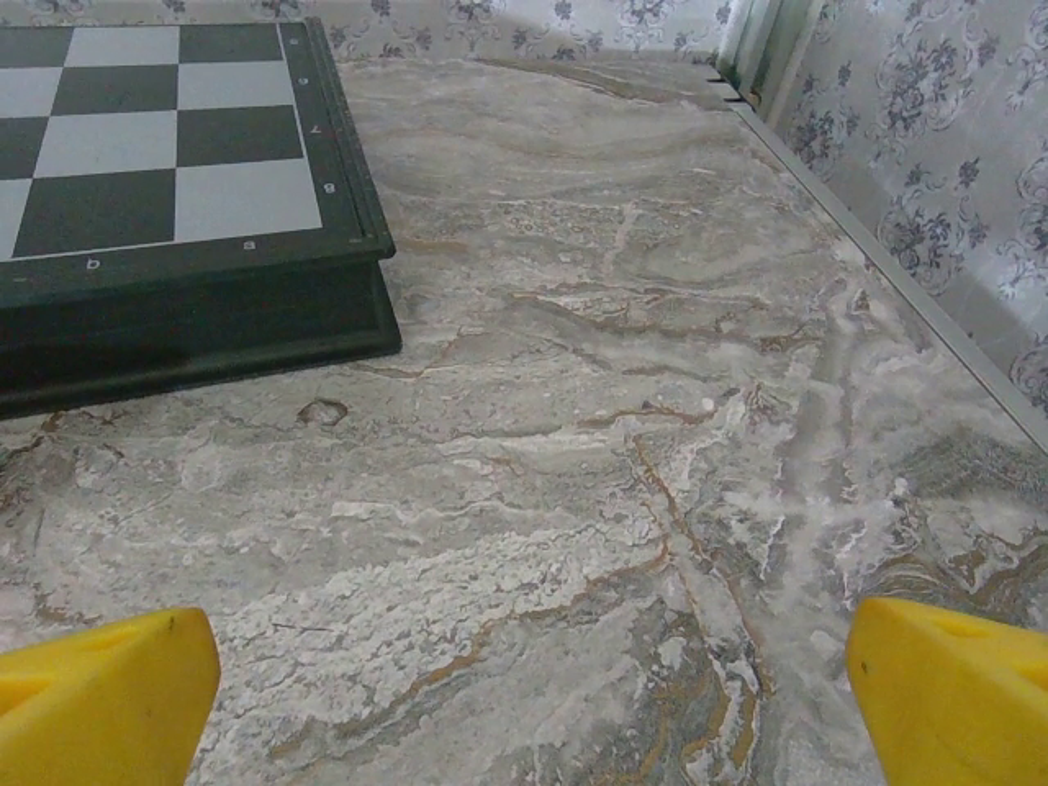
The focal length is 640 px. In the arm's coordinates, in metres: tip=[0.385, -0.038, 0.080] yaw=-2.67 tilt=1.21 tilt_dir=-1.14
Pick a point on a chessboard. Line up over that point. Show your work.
Chessboard: at (194, 233)
Going straight down, the gripper lands at: (509, 755)
Offset right in the image ≈ -0.094 m
Offset up in the image ≈ 0.122 m
Image right, in the arm's axes = (cos(yaw), sin(yaw)) = (cos(-2.67), sin(-2.67)) = (-0.891, -0.454)
Image up, in the arm's axes = (-sin(yaw), cos(yaw)) = (0.454, -0.891)
Move = offset right · image right + offset up · image up = -0.094 · (-0.891, -0.454) + 0.122 · (0.454, -0.891) = (0.139, -0.066) m
Goal = tip + move = (0.385, -0.038) + (0.139, -0.066) = (0.524, -0.104) m
Length of the move = √(0.139² + (-0.066)²) = 0.154 m
Lined up already (within 0.02 m)? 0.154 ≥ 0.02, so no
